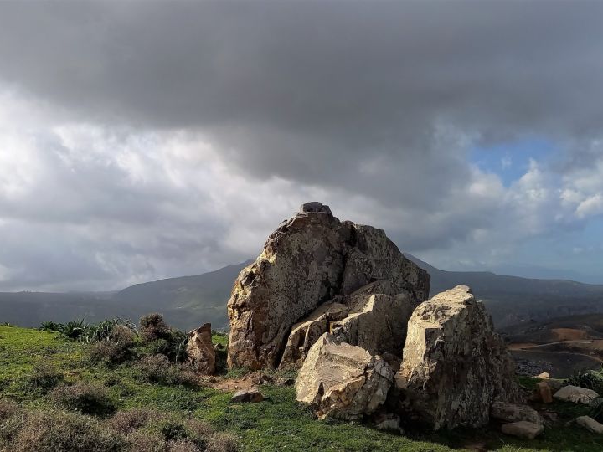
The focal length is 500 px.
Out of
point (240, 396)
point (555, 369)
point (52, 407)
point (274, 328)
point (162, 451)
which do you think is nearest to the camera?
point (162, 451)

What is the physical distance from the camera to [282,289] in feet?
75.7

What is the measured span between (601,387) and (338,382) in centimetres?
1354

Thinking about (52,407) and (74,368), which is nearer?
(52,407)

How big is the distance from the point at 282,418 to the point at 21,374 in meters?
9.90

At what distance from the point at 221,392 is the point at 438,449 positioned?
8.17 metres

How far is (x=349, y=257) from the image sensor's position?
82.8ft

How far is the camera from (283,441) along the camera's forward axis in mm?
14559

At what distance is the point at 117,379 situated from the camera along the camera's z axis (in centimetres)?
1915

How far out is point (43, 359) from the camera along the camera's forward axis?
20.9m

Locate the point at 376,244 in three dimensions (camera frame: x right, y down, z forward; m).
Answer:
(3.94, 1.02, 26.88)

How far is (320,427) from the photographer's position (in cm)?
1556

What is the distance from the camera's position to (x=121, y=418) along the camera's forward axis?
47.1 ft

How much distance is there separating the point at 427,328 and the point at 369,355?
90.6 inches

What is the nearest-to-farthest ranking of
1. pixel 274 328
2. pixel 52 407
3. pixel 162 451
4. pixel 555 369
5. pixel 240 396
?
pixel 162 451 → pixel 52 407 → pixel 240 396 → pixel 274 328 → pixel 555 369

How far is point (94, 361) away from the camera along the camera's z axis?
69.5 ft

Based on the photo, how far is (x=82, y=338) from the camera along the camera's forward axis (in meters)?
25.5

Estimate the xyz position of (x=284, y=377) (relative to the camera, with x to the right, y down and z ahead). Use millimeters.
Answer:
(-697, 6059, 19874)

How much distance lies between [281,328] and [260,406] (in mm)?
5787

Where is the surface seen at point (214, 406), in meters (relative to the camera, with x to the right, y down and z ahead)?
(-3.03, 6.31, 17.26)

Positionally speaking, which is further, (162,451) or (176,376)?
(176,376)

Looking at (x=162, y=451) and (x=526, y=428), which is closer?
(x=162, y=451)

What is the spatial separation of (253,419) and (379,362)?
4582 millimetres
